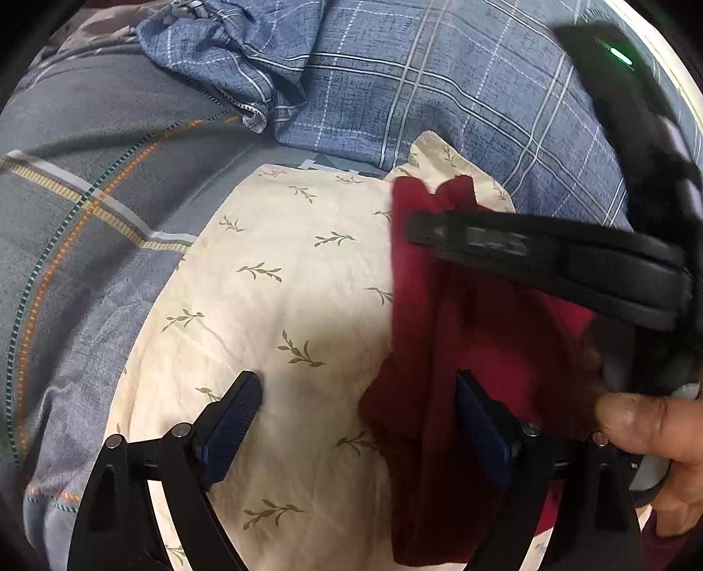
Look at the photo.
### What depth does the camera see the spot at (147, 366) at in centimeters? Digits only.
11.1

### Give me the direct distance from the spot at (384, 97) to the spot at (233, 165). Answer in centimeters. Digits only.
17.0

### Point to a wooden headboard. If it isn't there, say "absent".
absent

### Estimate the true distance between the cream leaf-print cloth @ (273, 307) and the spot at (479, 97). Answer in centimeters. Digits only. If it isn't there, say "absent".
28.5

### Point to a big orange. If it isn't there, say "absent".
absent

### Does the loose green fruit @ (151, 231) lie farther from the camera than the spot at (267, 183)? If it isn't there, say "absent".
absent

